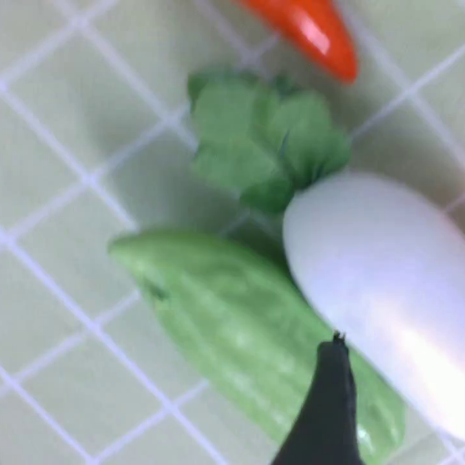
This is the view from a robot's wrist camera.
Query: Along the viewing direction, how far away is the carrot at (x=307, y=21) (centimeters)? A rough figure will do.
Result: 21
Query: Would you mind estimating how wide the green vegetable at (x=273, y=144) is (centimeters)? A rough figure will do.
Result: 6
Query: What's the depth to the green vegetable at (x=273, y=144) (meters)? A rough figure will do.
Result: 0.22
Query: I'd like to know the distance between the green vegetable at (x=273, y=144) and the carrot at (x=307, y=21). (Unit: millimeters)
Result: 44
